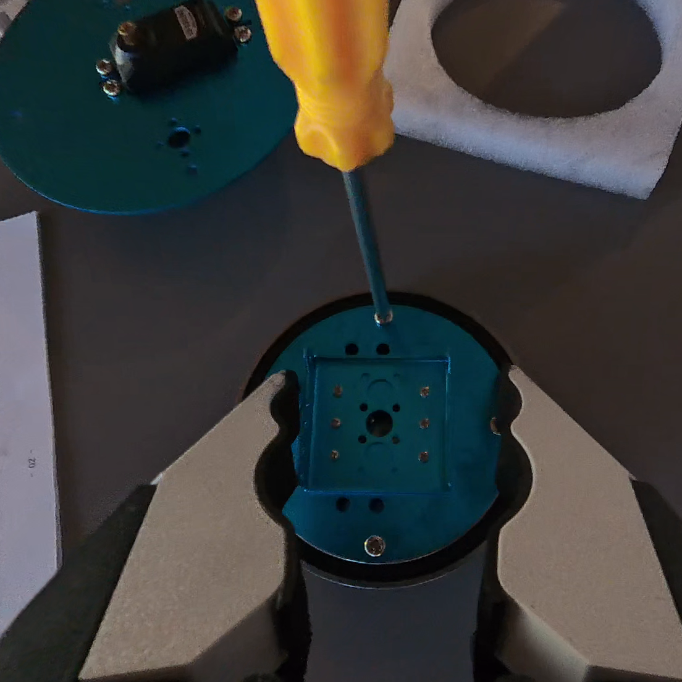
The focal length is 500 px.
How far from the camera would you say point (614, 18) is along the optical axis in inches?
8.64

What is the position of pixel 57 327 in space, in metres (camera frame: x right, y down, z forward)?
(-0.106, -0.002, 0.207)

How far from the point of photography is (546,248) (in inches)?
7.24

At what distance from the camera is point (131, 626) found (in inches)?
2.61

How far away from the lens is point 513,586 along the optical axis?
0.213 ft

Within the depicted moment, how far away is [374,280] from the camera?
0.141 m

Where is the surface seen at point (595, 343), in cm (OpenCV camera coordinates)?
(9.0, 0.1, 16.6)

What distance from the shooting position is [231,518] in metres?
0.084

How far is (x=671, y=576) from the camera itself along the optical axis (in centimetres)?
6.3

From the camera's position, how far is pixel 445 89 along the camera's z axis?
0.203 metres

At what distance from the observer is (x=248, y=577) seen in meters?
0.072

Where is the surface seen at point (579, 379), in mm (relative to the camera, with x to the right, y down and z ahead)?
(83, 14, 162)
